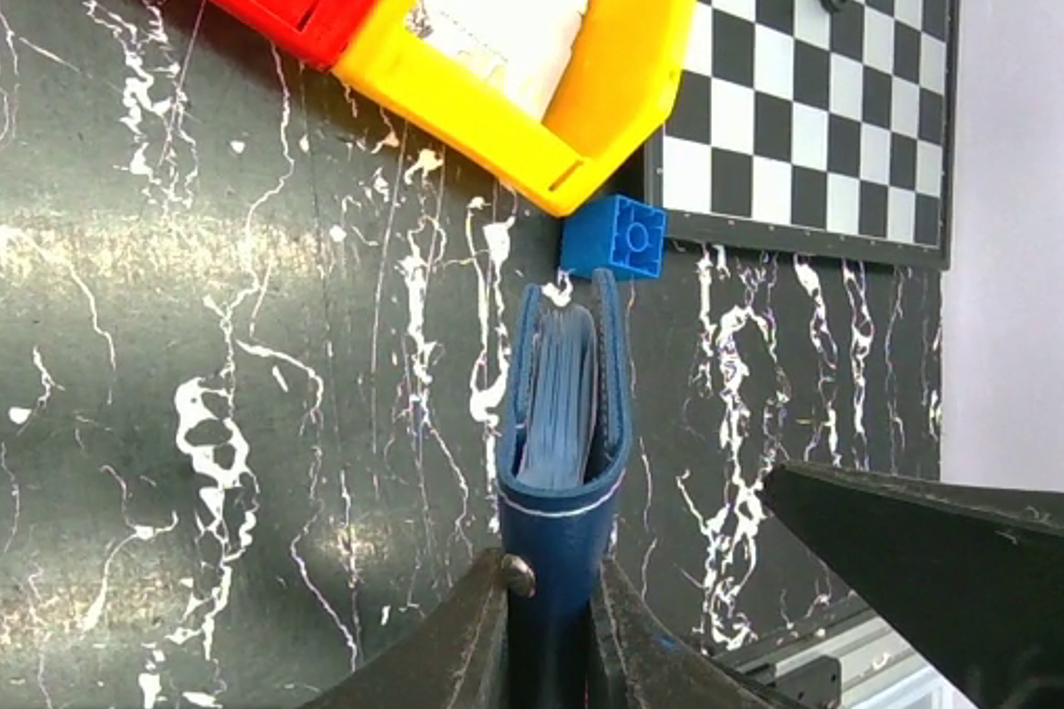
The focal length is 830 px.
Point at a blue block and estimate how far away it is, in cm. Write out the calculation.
Position in the image: (613, 231)
Edges: (564, 234), (662, 240)
Apparent size = sqrt((662 - 564)^2 + (240 - 234)^2) = 98 px
Actual size ≈ 4.8 cm
Depth = focal length * actual size / apparent size = 830 * 4.8 / 98 = 40.7 cm
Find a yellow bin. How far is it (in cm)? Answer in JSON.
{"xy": [620, 84], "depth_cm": 35.6}
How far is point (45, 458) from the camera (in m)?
0.282
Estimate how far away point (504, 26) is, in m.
0.361
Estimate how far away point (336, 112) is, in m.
0.334
